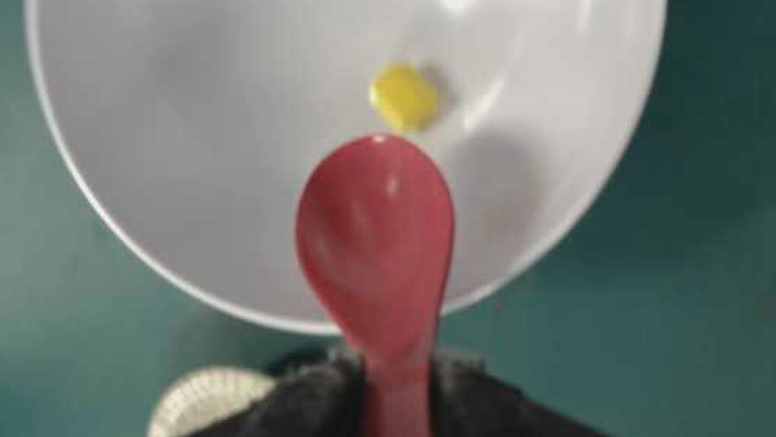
### What's the distance to the tiny yellow hexagonal prism block near (403, 94) from the camera position, in millimeters? Answer in JSON.
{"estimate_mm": 230}

### Tell me the width of the tiny yellow hexagonal prism block near (403, 94) in the real world. [millimeters] Answer in JSON.
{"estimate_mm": 16}

### Between the tiny yellow hexagonal prism block near (403, 94) and the white bowl near (194, 97), how far is it, in millimeters? Answer in JSON.
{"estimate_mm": 52}

